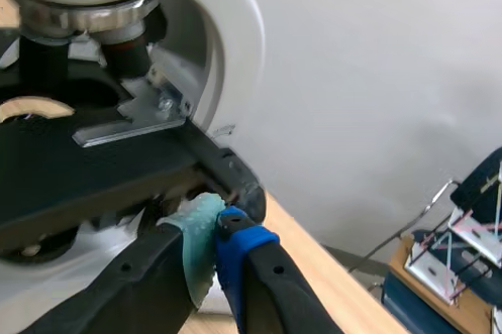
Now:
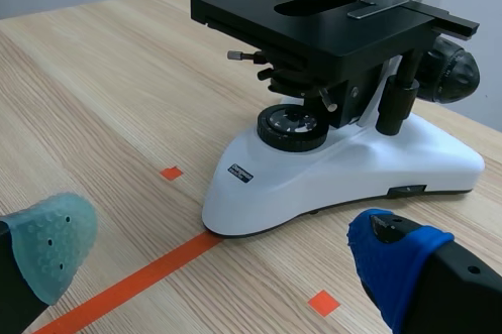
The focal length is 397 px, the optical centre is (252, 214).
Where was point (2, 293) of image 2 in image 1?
on the gripper
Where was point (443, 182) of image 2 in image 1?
[221, 304]
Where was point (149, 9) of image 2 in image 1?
out of view
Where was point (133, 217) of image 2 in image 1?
out of view
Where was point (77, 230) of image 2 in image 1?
moved
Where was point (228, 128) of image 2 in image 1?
out of view
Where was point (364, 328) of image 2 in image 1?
out of view
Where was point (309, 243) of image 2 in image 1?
out of view
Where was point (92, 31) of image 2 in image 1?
out of view
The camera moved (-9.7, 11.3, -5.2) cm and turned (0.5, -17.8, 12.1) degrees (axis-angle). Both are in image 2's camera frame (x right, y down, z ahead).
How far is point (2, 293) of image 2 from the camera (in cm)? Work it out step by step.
Match in image 1: it moves with the camera, so can't triangulate
Depth ≈ 9.1 cm
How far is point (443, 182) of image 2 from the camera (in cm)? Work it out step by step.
Match in image 1: (221, 304)
Lens distortion: small
With the camera's turn undone = (221, 304) rotated by (-0.5, 17.8, -12.1) degrees = (366, 302)
Shift in y = 302 - 182 = 120 px
Pixels from centre = 302 - 214 = 88 px
Depth = (focal length * move down - pixels from centre * move ahead) / shift = (397 * 11.3 - 88 * (-5.2)) / 120 = (4486.1 - (-457.6)) / 120 = 4943.7 / 120 = 41.2 cm
